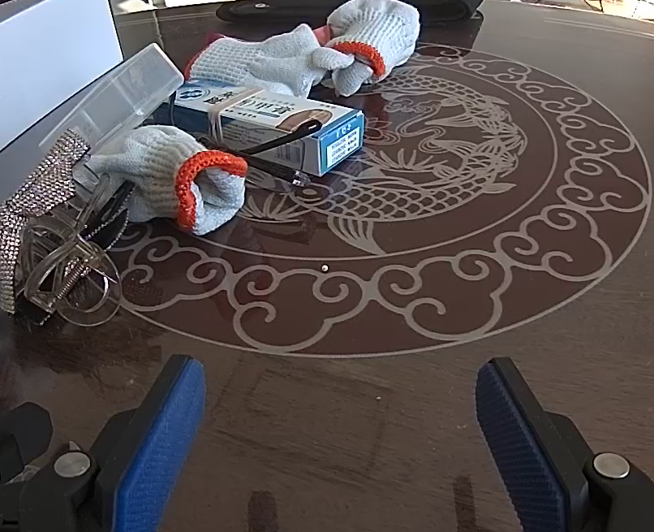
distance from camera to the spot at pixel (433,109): 302 millimetres
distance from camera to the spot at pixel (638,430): 133 millimetres
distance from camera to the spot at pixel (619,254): 190 millimetres
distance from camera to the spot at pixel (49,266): 180 millimetres
